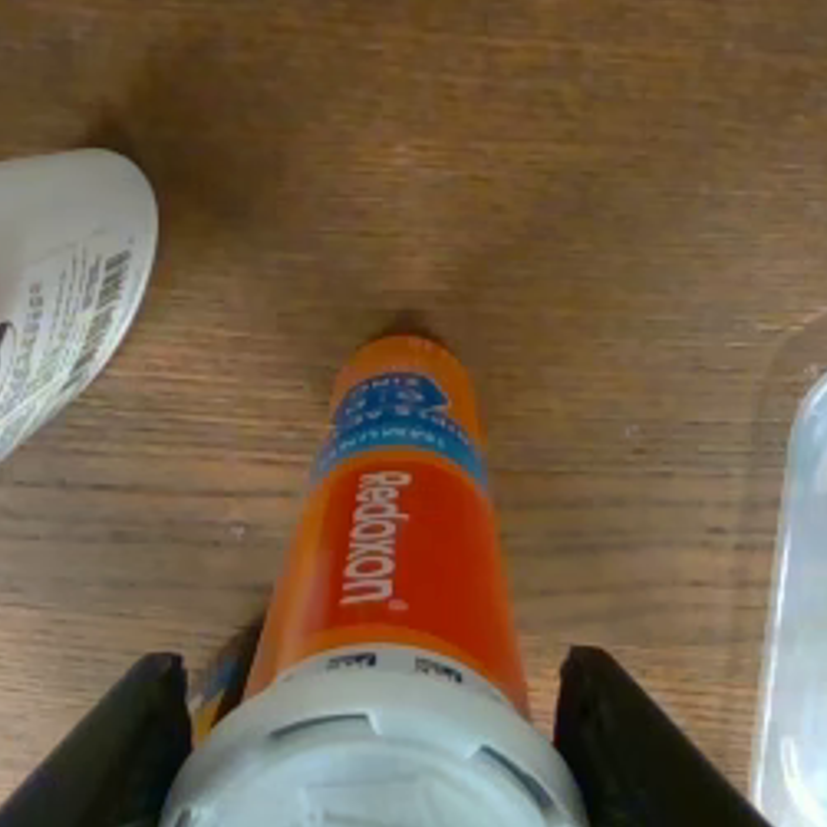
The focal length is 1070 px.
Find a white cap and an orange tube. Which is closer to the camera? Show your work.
White cap: at (370, 798), depth: about 7.9 cm
Orange tube: at (393, 578), depth: about 10.5 cm
Comparison: 7.9 < 10.5
Closer: white cap
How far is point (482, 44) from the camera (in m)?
0.196
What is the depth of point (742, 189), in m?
0.198
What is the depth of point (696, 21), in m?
0.192
